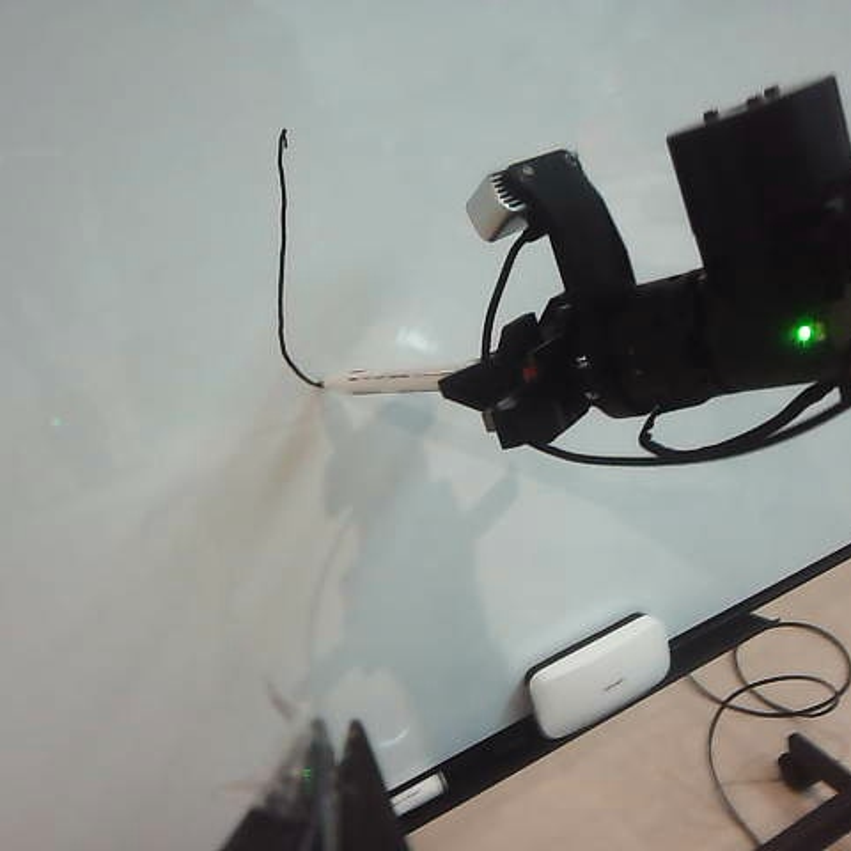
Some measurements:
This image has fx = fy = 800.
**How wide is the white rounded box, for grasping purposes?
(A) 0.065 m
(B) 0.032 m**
A

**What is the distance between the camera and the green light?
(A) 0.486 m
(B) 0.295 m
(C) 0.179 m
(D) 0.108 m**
B

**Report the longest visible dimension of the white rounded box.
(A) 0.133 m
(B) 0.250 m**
A

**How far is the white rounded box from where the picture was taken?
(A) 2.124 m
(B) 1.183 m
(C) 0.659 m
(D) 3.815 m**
C

